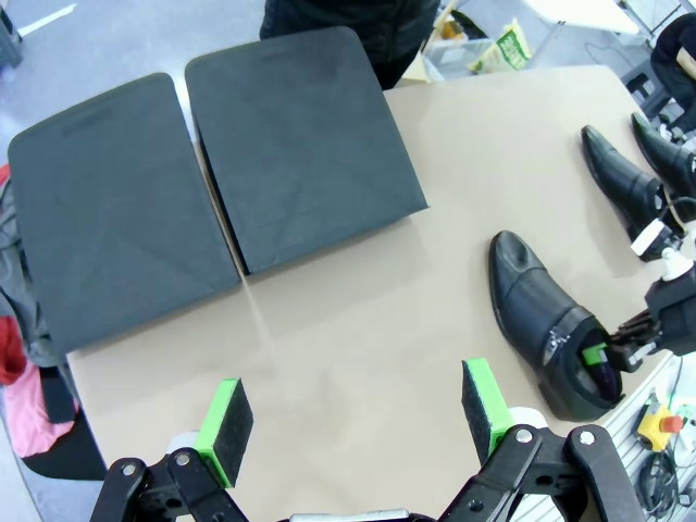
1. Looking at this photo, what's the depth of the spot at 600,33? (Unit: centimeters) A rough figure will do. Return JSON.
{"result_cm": 258}
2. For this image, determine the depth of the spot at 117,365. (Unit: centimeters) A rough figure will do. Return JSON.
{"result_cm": 38}
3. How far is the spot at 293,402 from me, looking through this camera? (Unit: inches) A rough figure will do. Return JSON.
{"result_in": 16}
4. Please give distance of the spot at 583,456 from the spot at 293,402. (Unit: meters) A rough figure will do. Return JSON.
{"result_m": 0.37}
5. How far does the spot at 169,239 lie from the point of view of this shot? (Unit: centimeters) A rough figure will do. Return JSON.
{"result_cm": 36}
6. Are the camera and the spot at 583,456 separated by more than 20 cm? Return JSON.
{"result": false}
